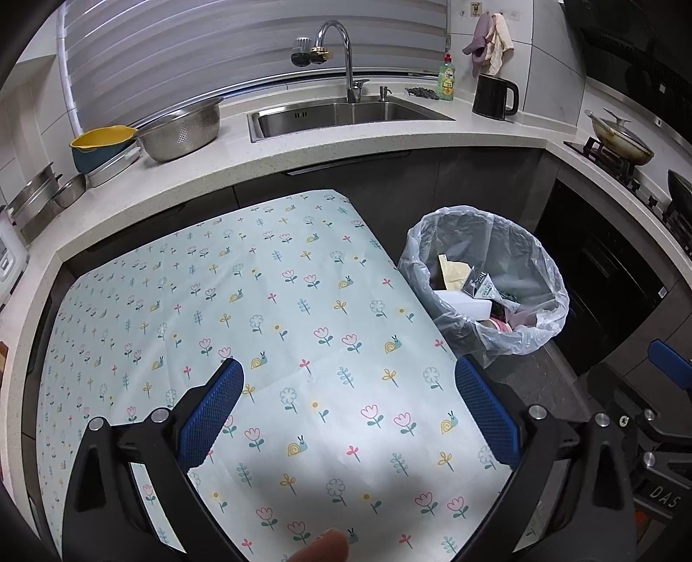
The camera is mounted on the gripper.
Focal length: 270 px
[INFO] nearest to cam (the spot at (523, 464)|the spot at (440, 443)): the spot at (523, 464)
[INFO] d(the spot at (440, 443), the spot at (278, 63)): 117.4 cm
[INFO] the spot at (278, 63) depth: 74.3 cm
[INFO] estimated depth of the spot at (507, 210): 87.0 cm
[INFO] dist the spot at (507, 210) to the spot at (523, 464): 105.7 cm
